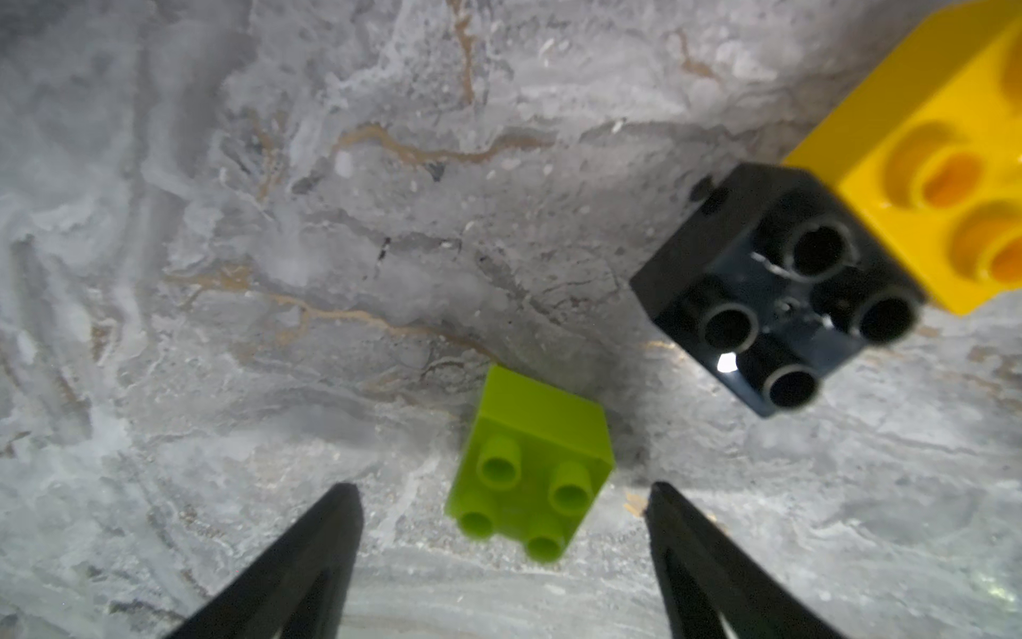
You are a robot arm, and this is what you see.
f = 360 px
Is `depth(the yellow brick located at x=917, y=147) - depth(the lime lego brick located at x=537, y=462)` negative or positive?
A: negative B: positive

A

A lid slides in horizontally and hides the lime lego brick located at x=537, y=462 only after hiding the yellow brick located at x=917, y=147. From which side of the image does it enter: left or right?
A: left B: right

B

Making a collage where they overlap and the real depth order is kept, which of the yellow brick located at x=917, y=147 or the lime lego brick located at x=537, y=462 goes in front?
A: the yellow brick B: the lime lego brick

A

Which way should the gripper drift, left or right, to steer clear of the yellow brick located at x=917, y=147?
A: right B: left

B

